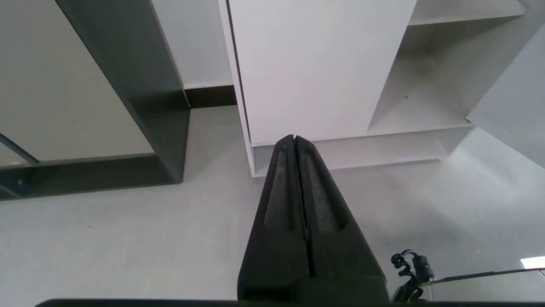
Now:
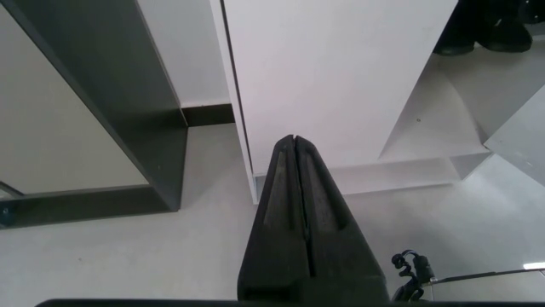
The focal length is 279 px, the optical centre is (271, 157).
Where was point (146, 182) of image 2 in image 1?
[152, 151]
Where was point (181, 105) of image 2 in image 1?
[184, 86]
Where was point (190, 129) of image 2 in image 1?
[192, 110]
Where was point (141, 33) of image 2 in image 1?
[148, 14]
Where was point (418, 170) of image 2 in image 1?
[407, 146]
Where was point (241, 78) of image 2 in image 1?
[239, 44]
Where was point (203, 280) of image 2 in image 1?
[204, 245]
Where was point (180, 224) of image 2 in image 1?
[183, 195]
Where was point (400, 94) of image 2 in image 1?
[384, 63]
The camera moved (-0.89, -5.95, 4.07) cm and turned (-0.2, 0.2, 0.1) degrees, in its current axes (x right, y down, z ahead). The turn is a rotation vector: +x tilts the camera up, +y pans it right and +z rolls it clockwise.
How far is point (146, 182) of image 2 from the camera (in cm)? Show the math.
Same point in image 1: (152, 151)
Lens distortion: small
With the camera's turn undone = (152, 151) rotated by (0.2, -0.2, -0.1) degrees = (151, 150)
Shift in y = 150 − 182 = -32 px
Pixels from centre = 150 − 157 = -7 px
Depth = (focal length × move down − pixels from centre × move ahead) / shift = (279 × (-5.95) − (-7) × 4.07) / (-32) = (-1660.05 − (-28.49)) / (-32) = -1631.56 / (-32) = 51.0 cm
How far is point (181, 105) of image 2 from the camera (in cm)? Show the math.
Same point in image 1: (184, 86)
Lens distortion: small
With the camera's turn undone = (184, 86) rotated by (0.2, -0.2, -0.1) degrees = (183, 85)
Shift in y = 85 − 105 = -20 px
Pixels from centre = 85 − 157 = -72 px
Depth = (focal length × move down − pixels from centre × move ahead) / shift = (279 × (-5.95) − (-72) × 4.07) / (-20) = (-1660.05 − (-293.04)) / (-20) = -1367.01 / (-20) = 68.4 cm
